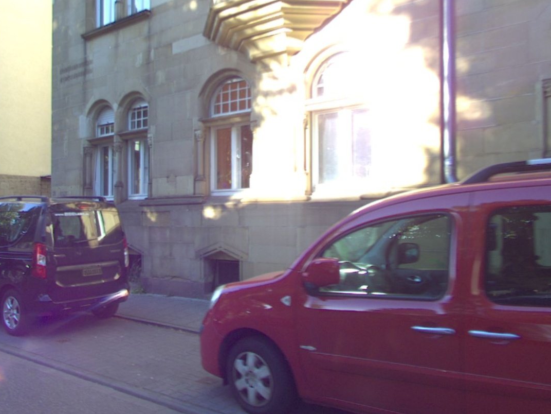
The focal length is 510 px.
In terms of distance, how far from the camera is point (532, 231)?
316 cm

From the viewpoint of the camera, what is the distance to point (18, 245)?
612cm

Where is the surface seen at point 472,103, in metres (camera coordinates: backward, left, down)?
(-6.96, -2.39, -1.26)

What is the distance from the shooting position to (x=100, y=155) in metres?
10.9

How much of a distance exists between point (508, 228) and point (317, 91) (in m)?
5.40

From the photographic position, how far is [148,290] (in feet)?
30.6

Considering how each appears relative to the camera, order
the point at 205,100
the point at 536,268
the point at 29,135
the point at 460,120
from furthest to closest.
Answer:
the point at 29,135, the point at 205,100, the point at 460,120, the point at 536,268

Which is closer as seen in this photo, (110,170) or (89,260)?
(89,260)

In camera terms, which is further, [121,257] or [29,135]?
[29,135]

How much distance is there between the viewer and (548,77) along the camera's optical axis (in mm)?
6559

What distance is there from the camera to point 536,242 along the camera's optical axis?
3124 millimetres

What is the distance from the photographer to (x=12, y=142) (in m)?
17.1

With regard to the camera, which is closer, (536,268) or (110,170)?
(536,268)

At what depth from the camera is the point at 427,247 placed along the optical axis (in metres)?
3.38

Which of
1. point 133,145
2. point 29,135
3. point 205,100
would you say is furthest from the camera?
point 29,135

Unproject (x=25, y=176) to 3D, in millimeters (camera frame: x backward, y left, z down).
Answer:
(-17504, 9095, -1080)

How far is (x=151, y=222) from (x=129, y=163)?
1.62m

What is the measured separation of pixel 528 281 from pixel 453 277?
422mm

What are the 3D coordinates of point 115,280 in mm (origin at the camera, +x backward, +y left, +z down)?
(-6601, 2138, 961)

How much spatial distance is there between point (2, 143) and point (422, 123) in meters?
15.0

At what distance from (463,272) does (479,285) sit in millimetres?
114

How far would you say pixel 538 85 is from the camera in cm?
660

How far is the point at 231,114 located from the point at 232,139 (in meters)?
1.05
